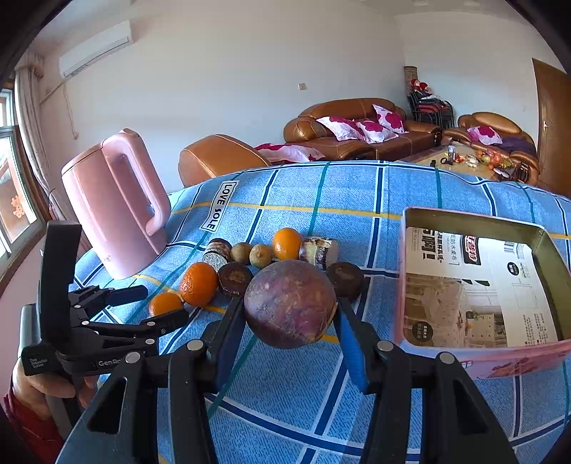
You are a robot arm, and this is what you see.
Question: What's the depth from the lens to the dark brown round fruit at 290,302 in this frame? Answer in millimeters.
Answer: 99mm.

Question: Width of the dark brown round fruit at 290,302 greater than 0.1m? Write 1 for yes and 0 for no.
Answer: 0

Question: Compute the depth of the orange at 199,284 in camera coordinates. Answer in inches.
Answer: 7.8in.

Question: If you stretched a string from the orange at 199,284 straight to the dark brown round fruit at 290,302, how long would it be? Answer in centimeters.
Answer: Around 13.3cm.

